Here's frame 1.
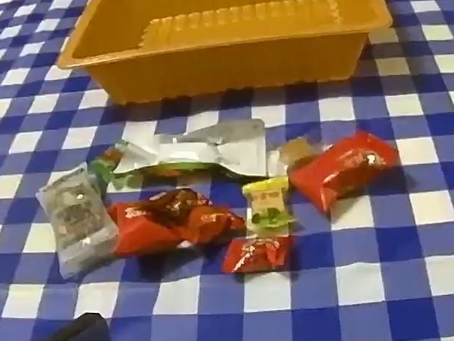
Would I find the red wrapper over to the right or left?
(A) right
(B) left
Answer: A
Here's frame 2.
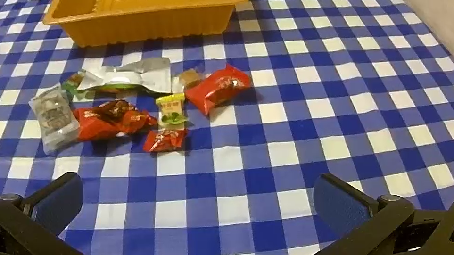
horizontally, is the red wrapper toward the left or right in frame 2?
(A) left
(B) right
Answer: A
